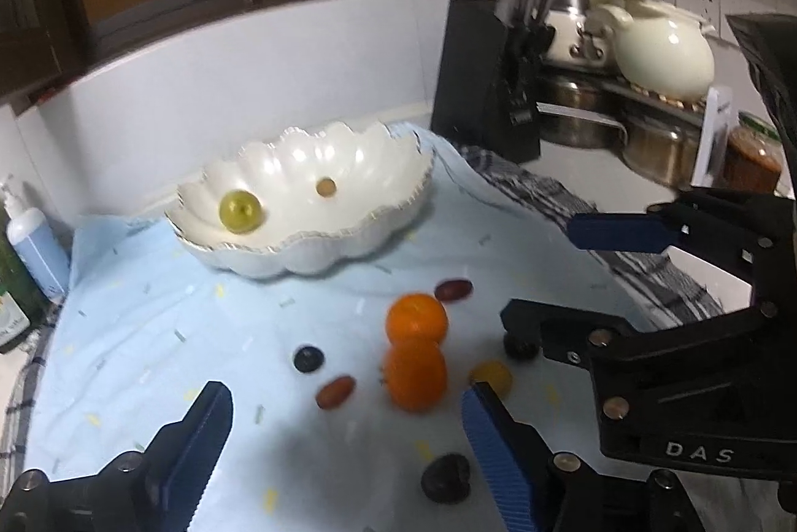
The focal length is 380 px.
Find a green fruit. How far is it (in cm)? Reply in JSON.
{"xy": [240, 209], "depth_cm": 39.0}
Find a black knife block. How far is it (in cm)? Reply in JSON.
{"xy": [492, 79], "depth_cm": 38.6}
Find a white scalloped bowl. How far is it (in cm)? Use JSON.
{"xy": [351, 251], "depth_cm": 31.1}
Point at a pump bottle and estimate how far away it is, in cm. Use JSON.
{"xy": [38, 245], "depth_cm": 35.0}
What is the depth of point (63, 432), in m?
0.242
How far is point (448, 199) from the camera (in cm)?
40.4
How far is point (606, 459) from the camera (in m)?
0.168
